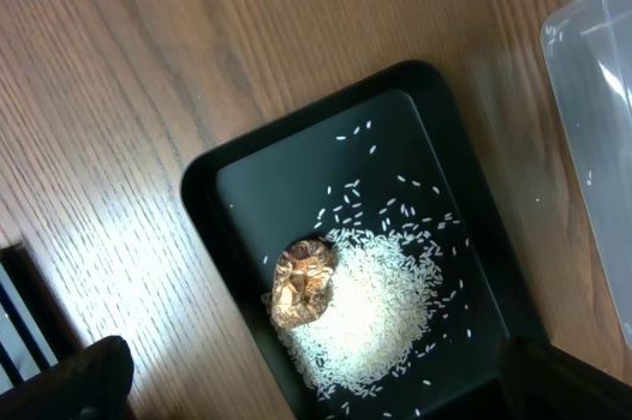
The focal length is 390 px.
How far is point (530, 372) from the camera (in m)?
0.083
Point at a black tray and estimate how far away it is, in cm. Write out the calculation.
Pixel: (256, 181)
Edge pixels: (254, 336), (500, 222)
Size in the image = sqrt((500 - 254)^2 + (336 - 222)^2) = 271 px
Real size ≈ 19.4 cm
Distance from the camera = focal length * real size / size in the image = 390 * 19.4 / 271 = 27.9 cm
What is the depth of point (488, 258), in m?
0.302
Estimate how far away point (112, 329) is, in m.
0.288
